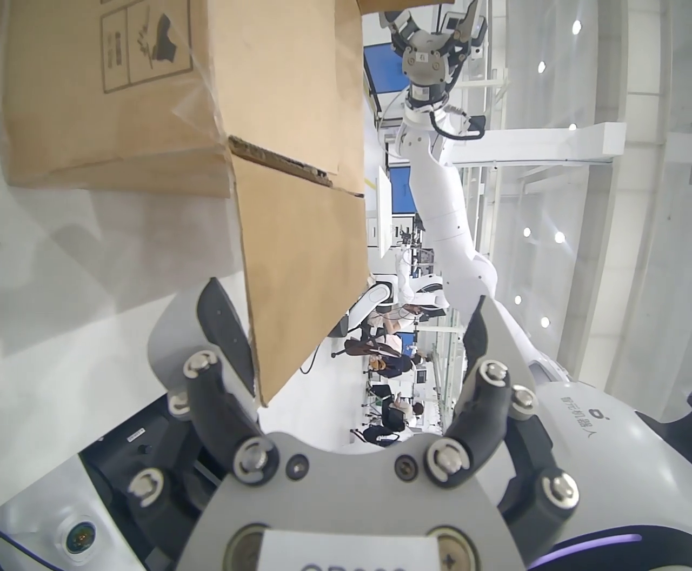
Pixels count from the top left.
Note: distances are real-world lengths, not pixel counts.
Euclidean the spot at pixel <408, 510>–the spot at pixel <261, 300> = 9.9 centimeters
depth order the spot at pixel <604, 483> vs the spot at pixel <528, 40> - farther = the spot at pixel <528, 40>
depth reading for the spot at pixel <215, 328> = 9.3 centimeters
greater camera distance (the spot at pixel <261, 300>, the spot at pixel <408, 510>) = the spot at pixel <261, 300>
